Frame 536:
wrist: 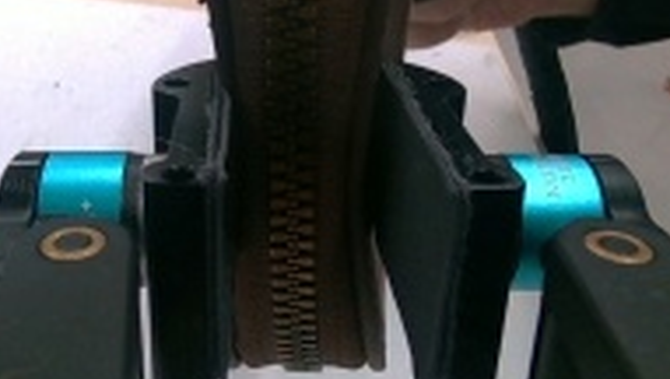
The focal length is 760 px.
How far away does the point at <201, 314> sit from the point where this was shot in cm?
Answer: 8.3cm
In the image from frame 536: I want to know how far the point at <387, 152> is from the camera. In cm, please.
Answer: 9.7cm
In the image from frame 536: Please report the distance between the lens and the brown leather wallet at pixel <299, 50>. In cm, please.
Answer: 9.1cm
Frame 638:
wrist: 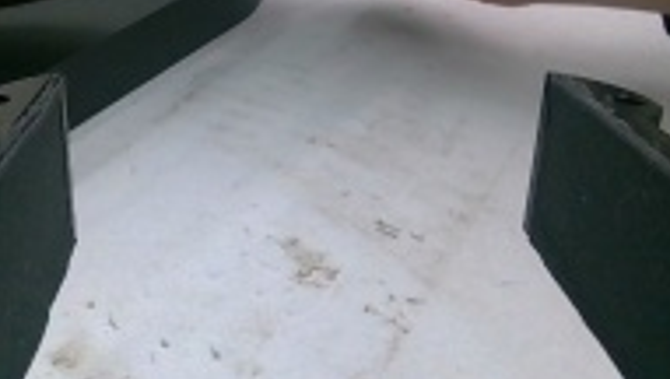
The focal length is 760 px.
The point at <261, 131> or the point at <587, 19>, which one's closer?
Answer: the point at <261, 131>
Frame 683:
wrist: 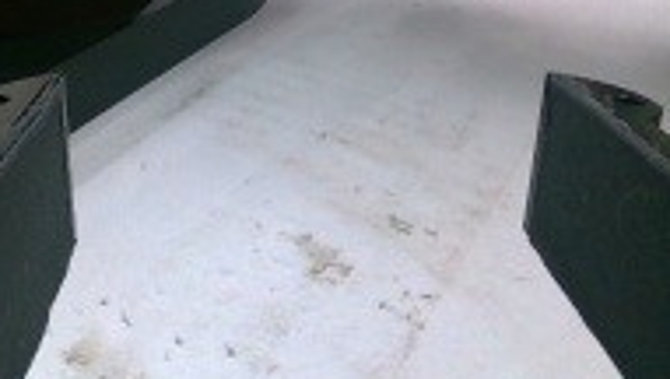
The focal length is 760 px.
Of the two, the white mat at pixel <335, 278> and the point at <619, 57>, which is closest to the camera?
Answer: the white mat at pixel <335, 278>
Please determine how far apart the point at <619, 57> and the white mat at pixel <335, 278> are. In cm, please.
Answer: 19.7cm
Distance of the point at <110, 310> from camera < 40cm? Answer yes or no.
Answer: yes
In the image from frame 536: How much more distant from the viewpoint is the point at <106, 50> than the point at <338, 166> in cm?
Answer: 31.6cm
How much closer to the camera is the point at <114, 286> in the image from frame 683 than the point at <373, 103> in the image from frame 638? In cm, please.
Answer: 9.2cm
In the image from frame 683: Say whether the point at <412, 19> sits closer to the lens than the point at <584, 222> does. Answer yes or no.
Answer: no
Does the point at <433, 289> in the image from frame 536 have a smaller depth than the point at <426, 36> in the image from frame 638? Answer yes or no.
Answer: yes
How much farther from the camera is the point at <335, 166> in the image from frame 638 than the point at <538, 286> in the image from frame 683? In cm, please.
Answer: 3.8cm
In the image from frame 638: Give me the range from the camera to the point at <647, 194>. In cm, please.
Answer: 8.9cm
